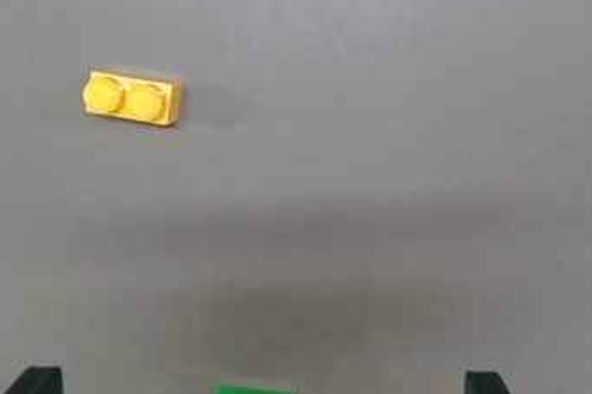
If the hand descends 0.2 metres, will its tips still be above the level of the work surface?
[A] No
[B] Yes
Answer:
B
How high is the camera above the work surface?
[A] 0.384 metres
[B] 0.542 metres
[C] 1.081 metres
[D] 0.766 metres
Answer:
B
